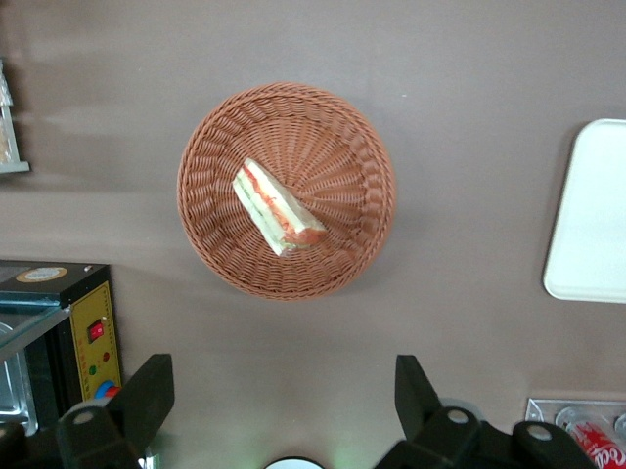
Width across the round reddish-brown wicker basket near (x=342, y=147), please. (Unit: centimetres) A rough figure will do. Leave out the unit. 29
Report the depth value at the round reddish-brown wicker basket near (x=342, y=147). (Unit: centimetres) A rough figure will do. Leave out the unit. 53
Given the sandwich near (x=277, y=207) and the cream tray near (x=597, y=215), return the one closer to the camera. sandwich
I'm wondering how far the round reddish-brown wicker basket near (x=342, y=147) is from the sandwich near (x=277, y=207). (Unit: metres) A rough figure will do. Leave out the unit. 0.14
